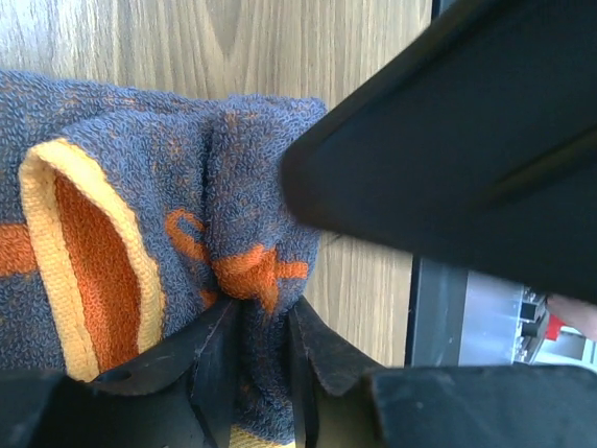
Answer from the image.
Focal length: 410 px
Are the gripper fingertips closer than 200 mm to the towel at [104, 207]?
Yes.

